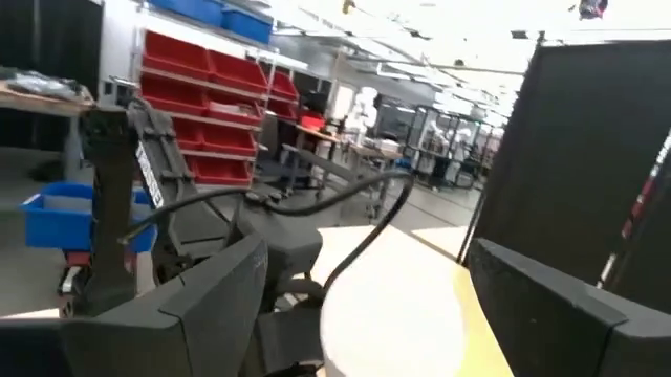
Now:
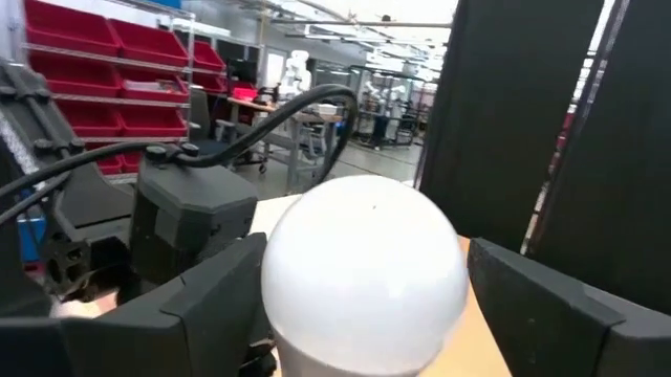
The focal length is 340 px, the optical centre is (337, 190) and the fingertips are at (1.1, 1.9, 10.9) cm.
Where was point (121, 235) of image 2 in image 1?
[216, 253]
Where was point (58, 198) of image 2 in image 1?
[171, 218]
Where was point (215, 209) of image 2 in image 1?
[290, 251]
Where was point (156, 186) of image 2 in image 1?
[249, 226]
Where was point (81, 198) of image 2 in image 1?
[188, 219]
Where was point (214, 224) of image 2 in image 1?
[287, 262]
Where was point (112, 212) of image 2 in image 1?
[210, 233]
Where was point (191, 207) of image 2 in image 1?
[272, 246]
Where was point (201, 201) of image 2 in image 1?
[280, 242]
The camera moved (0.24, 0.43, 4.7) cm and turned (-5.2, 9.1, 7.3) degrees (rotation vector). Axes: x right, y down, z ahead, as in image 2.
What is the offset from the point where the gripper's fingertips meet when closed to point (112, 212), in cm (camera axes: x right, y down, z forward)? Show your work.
In image 1: (210, 233)
Lens distortion: small
Corrected for the turn = (210, 233) rotated by (5.2, -9.1, -7.3) degrees = (151, 224)
Shift in x = 151 - 112 = 39 px
Pixels from centre = 151 - 337 = -186 px
Depth = (focal length · move right - pixels from centre · move ahead) / shift = (340 · 0.24 - (-186) · 4.7) / 39 = (81.6 - (-874.2)) / 39 = 955.8 / 39 = 24.5 cm
Right of the camera ≈ -16.4 cm
Down from the camera ≈ 1.6 cm
Offset = (right, down, depth) - fingertips = (-16.4, 1.6, 24.5) - (1.1, 1.9, 10.9) = (-17.5, -0.3, 13.6) cm
If I closed now, would that point be between the fingertips? no
